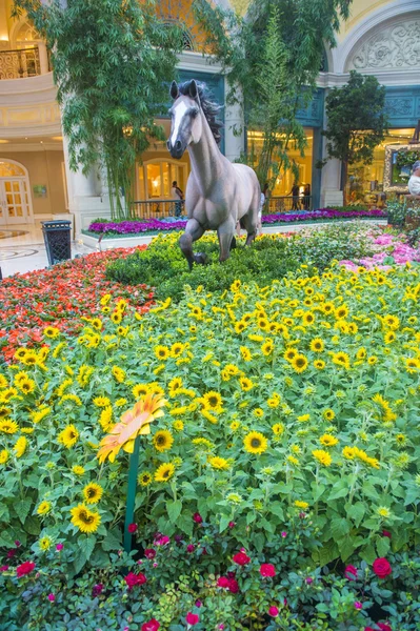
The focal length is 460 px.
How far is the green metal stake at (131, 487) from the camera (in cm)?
135.9
